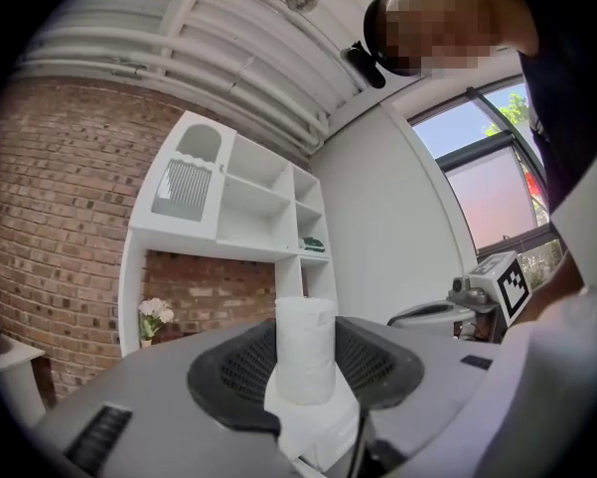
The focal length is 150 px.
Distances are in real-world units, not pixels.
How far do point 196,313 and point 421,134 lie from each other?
2392 millimetres

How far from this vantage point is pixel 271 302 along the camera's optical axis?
95.5 centimetres

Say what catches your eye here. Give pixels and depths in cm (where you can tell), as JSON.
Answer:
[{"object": "brick wall", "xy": [56, 237]}, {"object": "white roll", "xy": [304, 346], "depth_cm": 9.6}]

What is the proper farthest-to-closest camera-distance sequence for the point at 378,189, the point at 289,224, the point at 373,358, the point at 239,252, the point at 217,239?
the point at 378,189 > the point at 289,224 > the point at 239,252 > the point at 217,239 > the point at 373,358

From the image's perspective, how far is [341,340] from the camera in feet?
0.320

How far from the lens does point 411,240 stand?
880 millimetres

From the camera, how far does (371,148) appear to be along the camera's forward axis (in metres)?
1.239

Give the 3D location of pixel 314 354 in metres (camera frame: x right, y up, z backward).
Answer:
(0.011, -0.086, -0.095)

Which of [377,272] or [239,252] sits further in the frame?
[377,272]

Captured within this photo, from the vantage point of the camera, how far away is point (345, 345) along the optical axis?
93 millimetres

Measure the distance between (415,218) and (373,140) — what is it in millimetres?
899

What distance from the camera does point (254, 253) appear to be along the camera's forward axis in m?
0.740

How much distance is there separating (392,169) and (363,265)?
33.29 inches

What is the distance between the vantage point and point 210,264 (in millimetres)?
774

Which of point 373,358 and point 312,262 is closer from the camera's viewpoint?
point 373,358

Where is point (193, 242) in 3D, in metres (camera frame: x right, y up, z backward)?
(-0.413, -0.014, -0.525)

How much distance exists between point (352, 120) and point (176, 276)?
2209 mm

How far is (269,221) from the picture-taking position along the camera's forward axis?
1.050 m
